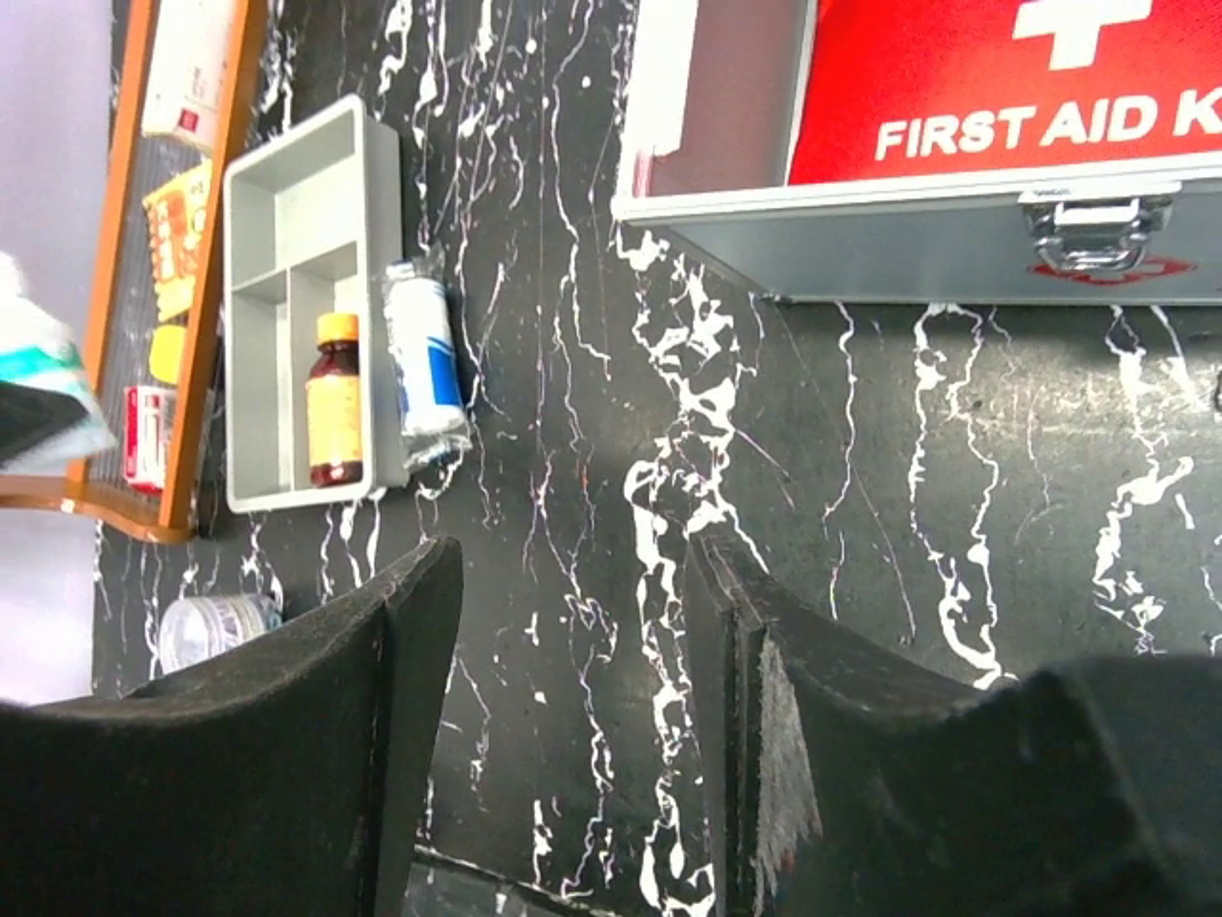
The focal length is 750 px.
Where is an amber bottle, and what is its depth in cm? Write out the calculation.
Pixel: (333, 390)
Opposite edges: (330, 314), (336, 484)
Apparent span = sqrt((336 - 330)**2 + (484 - 314)**2) = 170 px
Actual span ~ 10.0 cm
Depth = focal length * actual span / apparent span = 750 * 10.0 / 170 = 44.1 cm
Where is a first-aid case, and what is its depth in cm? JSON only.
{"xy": [867, 151], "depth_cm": 26.9}
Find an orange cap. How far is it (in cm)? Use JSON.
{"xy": [337, 325], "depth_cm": 43.3}
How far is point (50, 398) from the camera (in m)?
0.343
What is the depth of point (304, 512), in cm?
49.7
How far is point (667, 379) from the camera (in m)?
0.350
